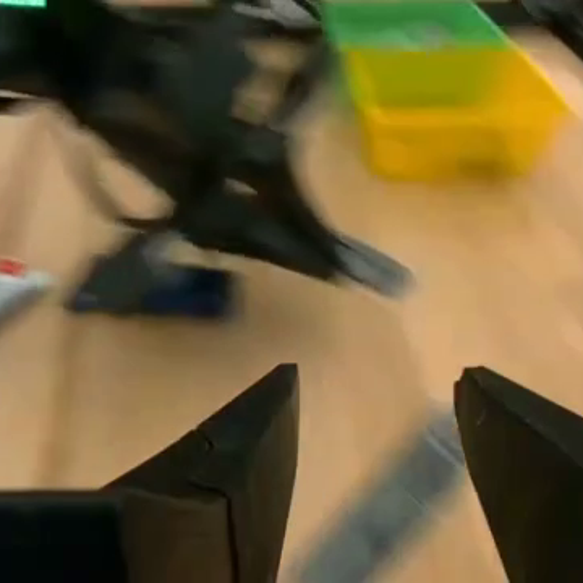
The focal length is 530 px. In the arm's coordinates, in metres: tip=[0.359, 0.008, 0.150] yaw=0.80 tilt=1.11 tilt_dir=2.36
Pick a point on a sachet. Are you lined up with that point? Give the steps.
Sachet: at (387, 488)
Going straight down, the gripper lands: below the image
Offset right in the image ~ 0.020 m
Offset up in the image ~ 0.044 m
Image right, in the arm's axes = (cos(yaw), sin(yaw)) = (cos(0.80), sin(0.80)) = (0.697, 0.717)
Image up, in the arm's axes = (-sin(yaw), cos(yaw)) = (-0.717, 0.697)
Move = offset right * image right + offset up * image up = 0.020 * (0.697, 0.717) + 0.044 * (-0.717, 0.697) = (-0.018, 0.045) m
Target = tip + move = (0.359, 0.008) + (-0.018, 0.045) = (0.341, 0.053) m
Distance to move = sqrt((-0.018)**2 + 0.045**2) = 0.048 m
Lined up (within 0.02 m)? 0.048 >= 0.02, so no
